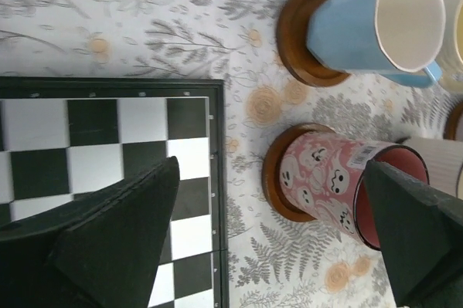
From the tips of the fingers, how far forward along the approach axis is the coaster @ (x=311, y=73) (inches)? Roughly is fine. Roughly 7 in.
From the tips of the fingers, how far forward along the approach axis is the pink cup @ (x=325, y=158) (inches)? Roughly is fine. Roughly 3 in.
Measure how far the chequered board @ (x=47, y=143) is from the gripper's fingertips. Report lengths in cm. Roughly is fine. 19 cm away.
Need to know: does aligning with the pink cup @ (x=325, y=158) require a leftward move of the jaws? No
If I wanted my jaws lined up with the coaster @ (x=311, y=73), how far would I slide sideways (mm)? I'd say 37 mm right.
